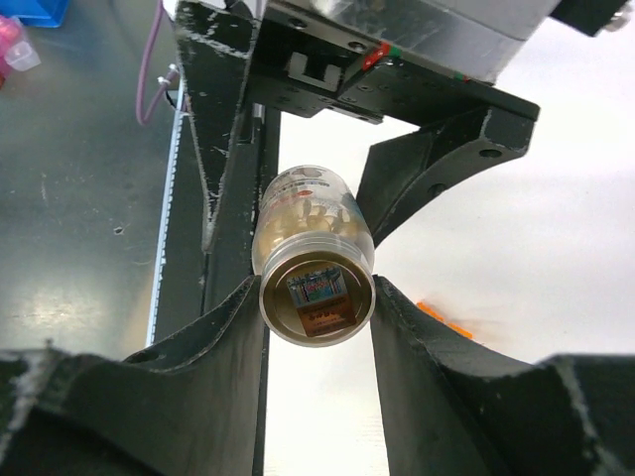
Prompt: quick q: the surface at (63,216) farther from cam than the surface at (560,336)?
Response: Yes

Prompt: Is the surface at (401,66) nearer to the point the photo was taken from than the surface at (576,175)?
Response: Yes

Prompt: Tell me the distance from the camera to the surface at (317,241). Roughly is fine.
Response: 134 mm

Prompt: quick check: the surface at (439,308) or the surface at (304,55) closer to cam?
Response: The surface at (304,55)

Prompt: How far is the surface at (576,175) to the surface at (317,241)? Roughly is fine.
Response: 512 mm

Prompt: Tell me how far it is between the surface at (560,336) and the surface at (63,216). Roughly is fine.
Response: 669 mm

